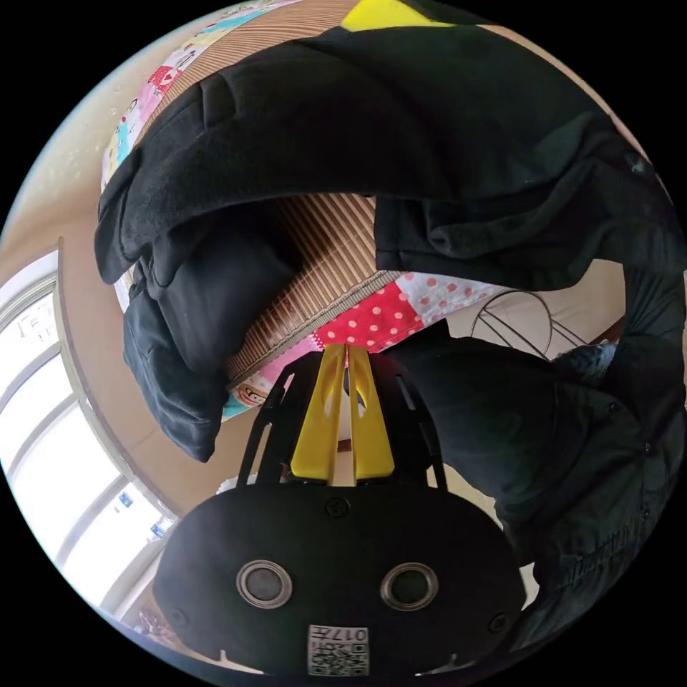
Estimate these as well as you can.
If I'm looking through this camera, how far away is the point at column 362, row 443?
approx. 0.070m
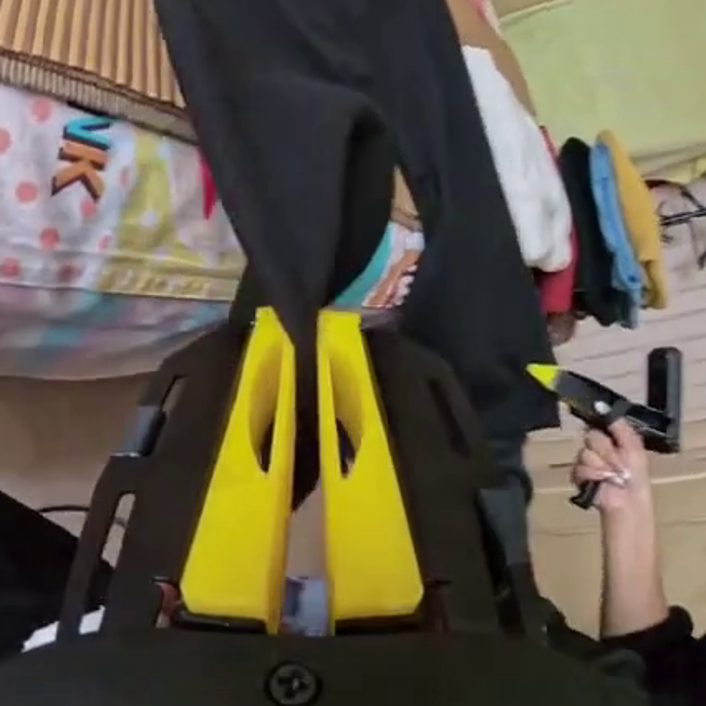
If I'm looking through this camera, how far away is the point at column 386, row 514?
approx. 0.076m
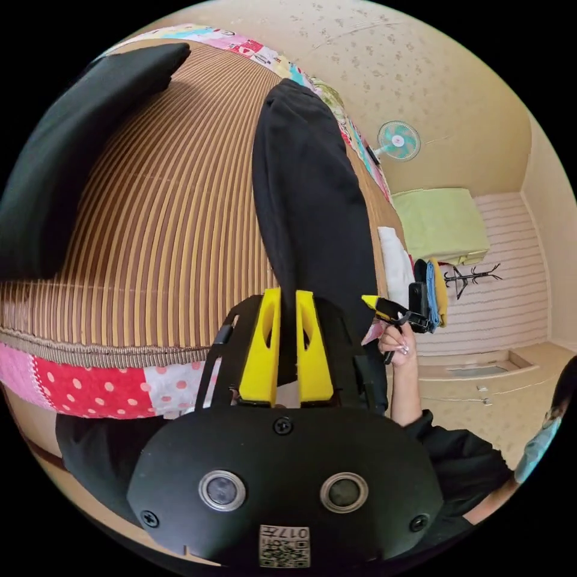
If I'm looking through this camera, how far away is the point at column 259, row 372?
approx. 0.069m
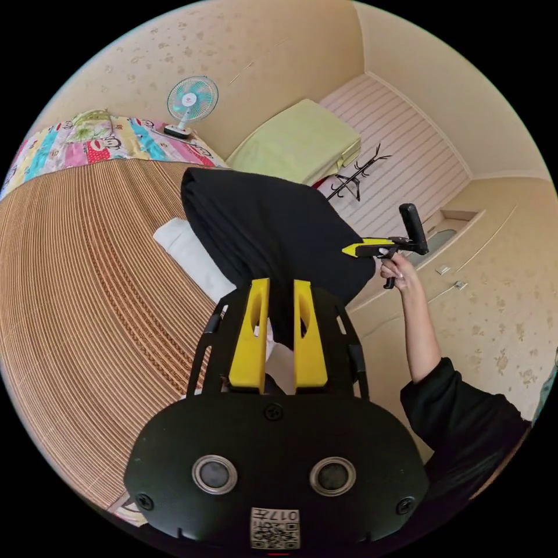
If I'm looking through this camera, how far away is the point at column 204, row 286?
approx. 0.297m
